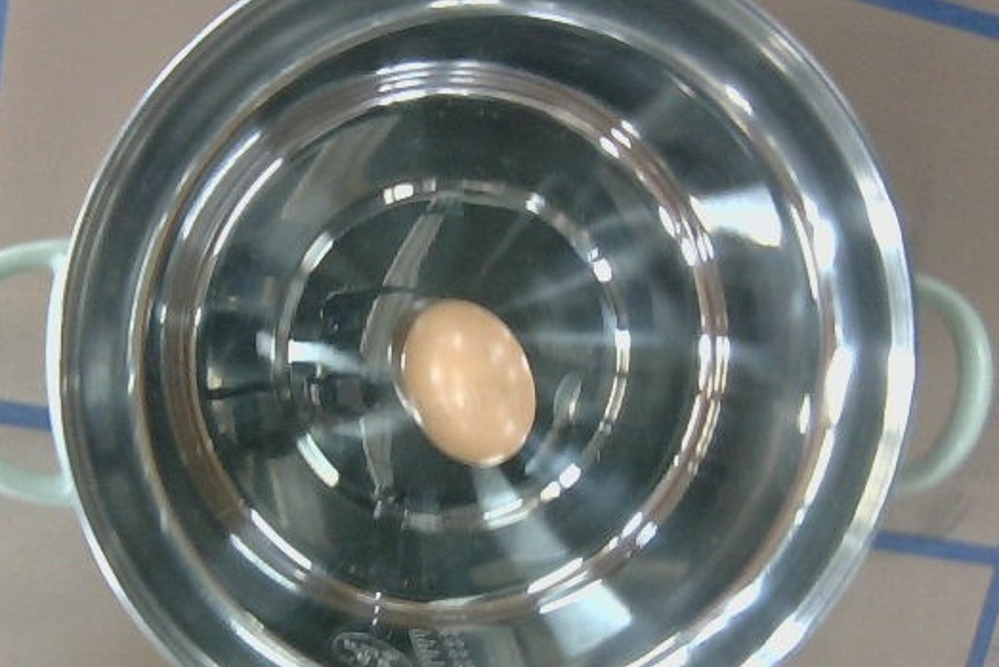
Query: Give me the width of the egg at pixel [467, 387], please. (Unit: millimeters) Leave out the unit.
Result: 42
